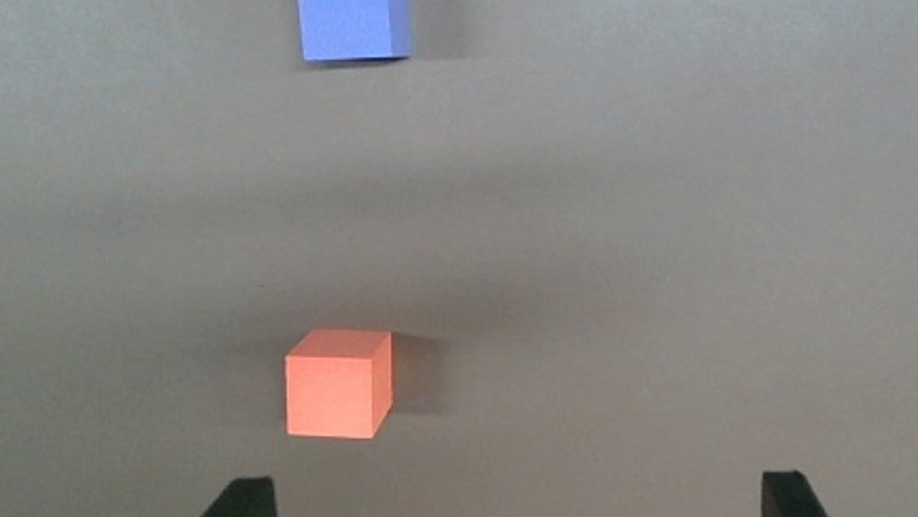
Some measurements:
The orange block near x=341, y=396 measures three inches across.
From the lens, the blue block near x=353, y=5 is about twenty-one inches away.
The distance from the blue block near x=353, y=5 to the orange block near x=341, y=396 is eleven inches.
